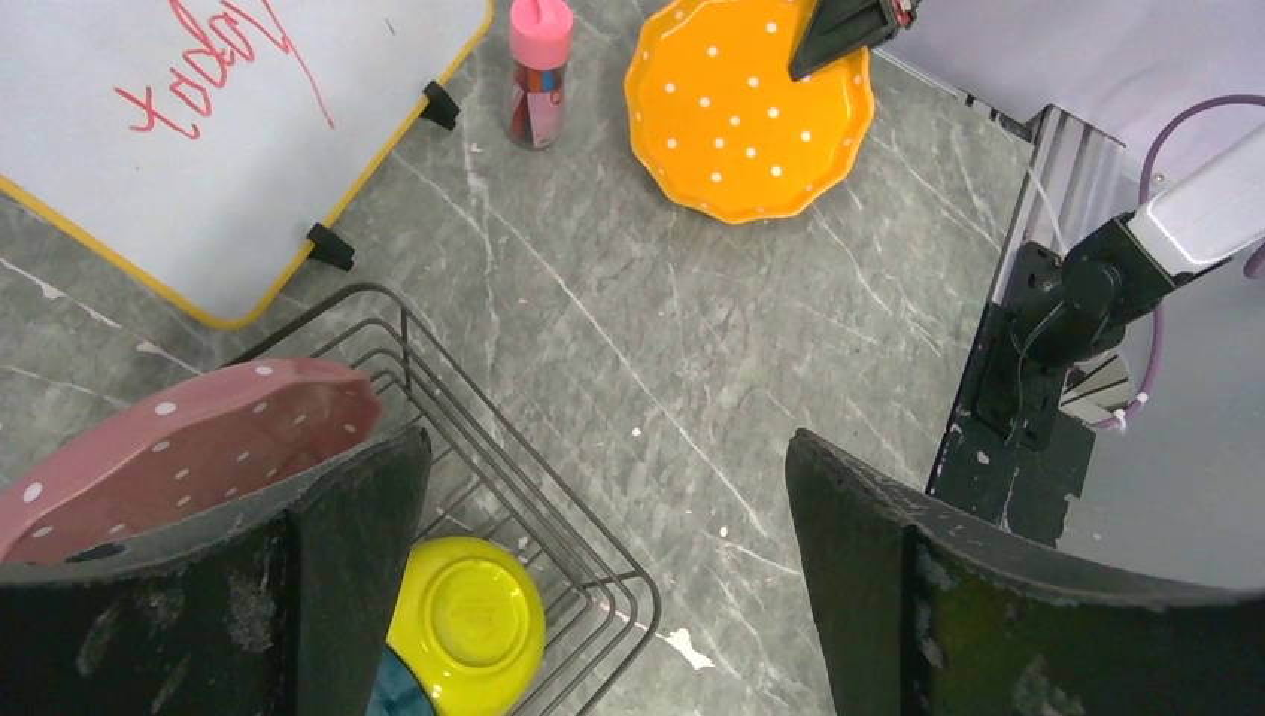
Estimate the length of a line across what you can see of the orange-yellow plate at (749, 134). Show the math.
Real size ≈ 19.5 cm
Opposite edges: (628, 111), (873, 111)
Apparent size = 873 - 628 = 245 px
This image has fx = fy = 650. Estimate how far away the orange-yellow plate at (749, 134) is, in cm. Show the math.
Depth = focal length · real size / apparent size = 650 · 19.5 / 245 = 51.7 cm
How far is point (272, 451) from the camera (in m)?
0.307
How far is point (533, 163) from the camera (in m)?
0.534
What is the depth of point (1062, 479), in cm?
53.1
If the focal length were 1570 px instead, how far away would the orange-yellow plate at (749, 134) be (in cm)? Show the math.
Depth = focal length · real size / apparent size = 1570 · 19.5 / 245 = 125.0 cm
